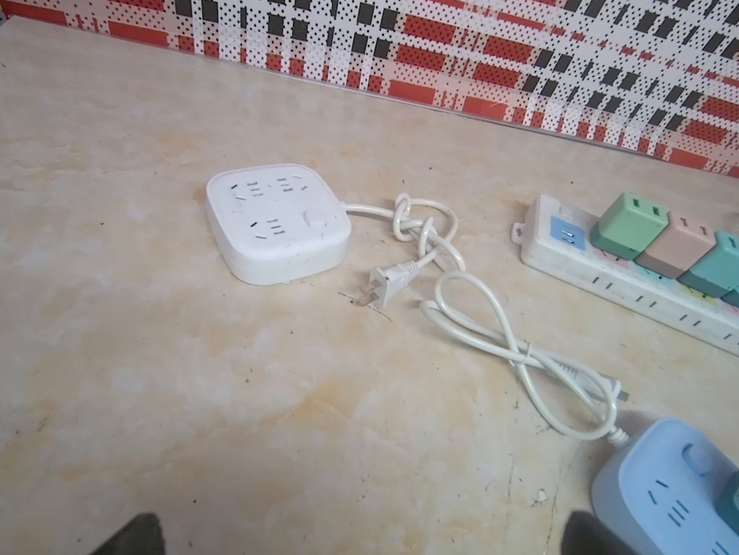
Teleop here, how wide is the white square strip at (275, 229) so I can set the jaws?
about 0.104 meters
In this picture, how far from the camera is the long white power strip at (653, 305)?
about 0.372 meters
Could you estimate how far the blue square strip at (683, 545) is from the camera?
about 0.226 meters
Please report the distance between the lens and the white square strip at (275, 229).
about 0.300 meters
